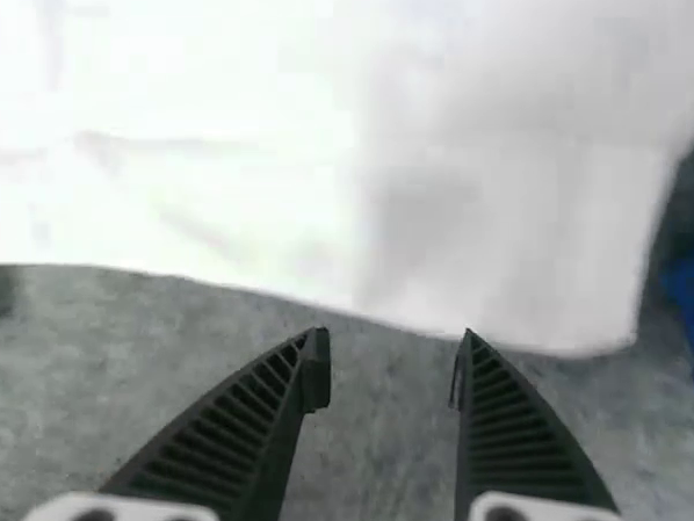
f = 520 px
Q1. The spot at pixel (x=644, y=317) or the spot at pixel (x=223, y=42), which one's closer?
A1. spot at pixel (x=223, y=42)

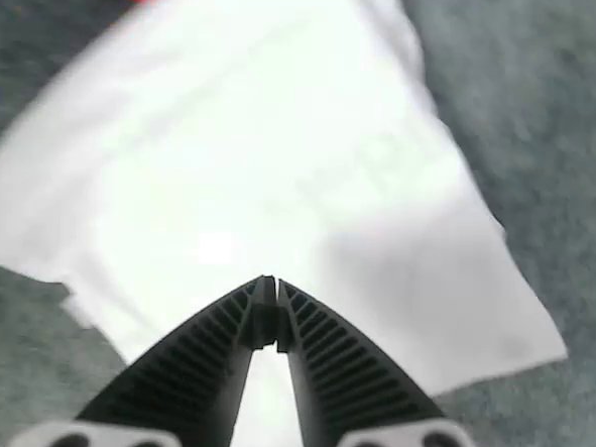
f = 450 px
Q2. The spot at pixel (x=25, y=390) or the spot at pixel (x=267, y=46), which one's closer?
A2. spot at pixel (x=267, y=46)

